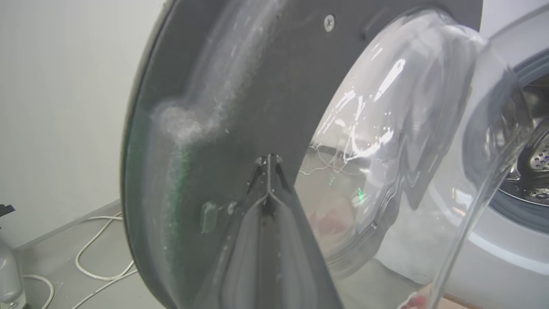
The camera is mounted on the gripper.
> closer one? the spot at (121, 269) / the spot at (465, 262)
The spot at (465, 262).
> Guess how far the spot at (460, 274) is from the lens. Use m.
Approximately 0.463 meters.
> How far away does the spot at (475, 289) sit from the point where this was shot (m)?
Approximately 0.455 meters.
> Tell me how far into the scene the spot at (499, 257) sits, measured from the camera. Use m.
Approximately 0.402 meters.
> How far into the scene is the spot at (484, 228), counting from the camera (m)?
Approximately 0.417 meters.
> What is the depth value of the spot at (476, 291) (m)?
Approximately 0.454 meters.
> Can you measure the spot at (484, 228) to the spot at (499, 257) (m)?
Approximately 0.064 meters.
